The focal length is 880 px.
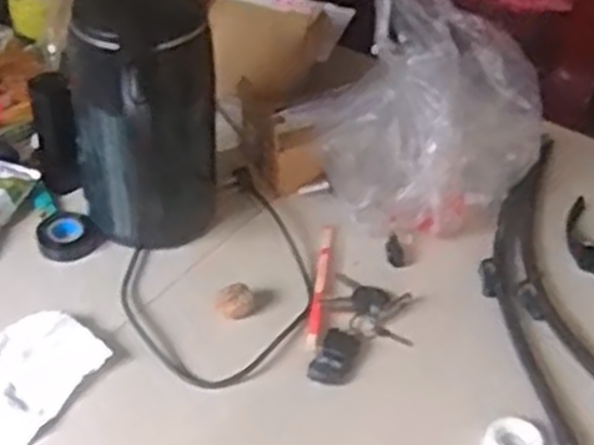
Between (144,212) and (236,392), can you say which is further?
(144,212)

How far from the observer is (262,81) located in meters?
1.108

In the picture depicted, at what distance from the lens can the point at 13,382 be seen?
794 millimetres

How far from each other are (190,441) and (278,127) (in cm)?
38.9

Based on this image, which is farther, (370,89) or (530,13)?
(530,13)

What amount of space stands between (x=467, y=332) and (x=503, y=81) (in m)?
0.291

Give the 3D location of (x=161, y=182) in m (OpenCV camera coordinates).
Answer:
(-0.138, -0.040, 0.890)

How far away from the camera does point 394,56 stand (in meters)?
0.957

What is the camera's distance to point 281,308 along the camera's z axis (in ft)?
2.890

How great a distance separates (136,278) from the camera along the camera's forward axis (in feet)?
2.997

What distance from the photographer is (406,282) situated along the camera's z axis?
3.022ft

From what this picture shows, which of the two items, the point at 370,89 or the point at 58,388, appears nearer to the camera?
the point at 58,388

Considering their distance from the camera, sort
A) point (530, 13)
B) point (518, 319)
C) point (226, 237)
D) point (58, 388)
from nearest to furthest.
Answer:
point (58, 388)
point (518, 319)
point (226, 237)
point (530, 13)

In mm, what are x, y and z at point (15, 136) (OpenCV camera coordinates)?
(-344, -105, 1067)

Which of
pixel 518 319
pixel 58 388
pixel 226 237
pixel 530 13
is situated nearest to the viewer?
pixel 58 388

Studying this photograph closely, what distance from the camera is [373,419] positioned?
774 millimetres

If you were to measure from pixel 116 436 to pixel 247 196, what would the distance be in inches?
13.88

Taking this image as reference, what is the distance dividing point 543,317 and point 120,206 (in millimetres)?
457

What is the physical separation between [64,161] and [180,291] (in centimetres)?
26.0

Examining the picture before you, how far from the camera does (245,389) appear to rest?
0.803 m

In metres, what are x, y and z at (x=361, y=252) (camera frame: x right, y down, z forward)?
(0.068, 0.033, 0.945)

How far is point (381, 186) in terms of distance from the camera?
96.0 cm

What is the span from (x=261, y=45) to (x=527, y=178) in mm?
357
